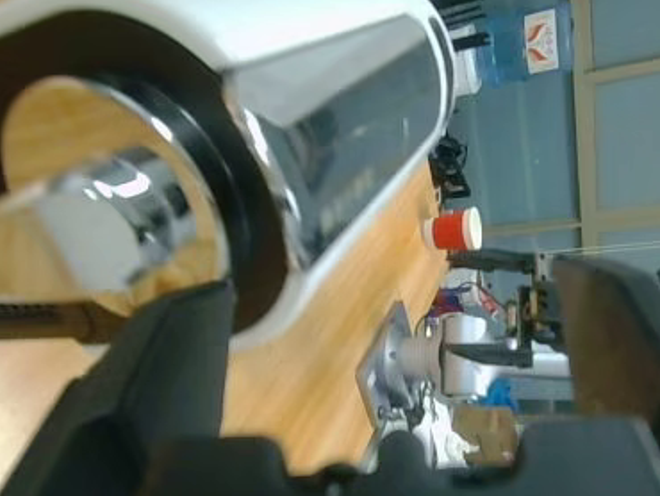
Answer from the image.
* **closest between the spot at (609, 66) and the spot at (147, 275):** The spot at (147, 275)
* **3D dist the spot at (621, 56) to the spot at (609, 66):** 0.06 m
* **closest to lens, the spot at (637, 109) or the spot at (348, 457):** The spot at (348, 457)
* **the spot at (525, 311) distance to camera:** 0.51 m
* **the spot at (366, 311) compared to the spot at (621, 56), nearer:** The spot at (366, 311)
